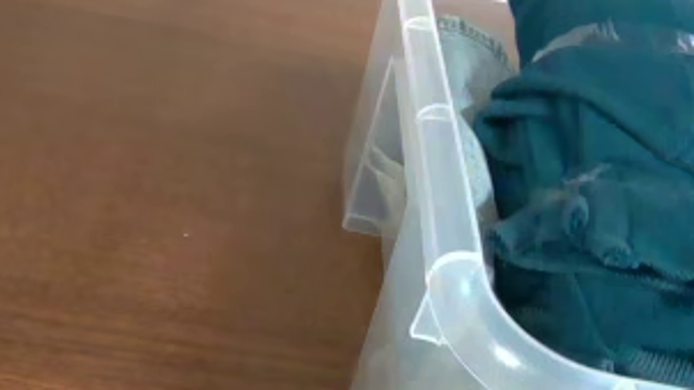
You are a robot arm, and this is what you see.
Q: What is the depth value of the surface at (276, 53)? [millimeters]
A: Its depth is about 471 millimetres.
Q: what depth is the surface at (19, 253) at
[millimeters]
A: Close to 295 millimetres.
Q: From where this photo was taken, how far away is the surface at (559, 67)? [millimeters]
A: 287 millimetres or so.
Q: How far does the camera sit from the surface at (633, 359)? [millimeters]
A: It's roughly 211 millimetres from the lens.
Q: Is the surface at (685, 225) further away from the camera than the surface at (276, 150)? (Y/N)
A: N.
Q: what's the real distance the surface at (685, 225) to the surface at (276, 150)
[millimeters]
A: About 216 millimetres.
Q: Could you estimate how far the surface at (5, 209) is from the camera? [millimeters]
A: Close to 311 millimetres.
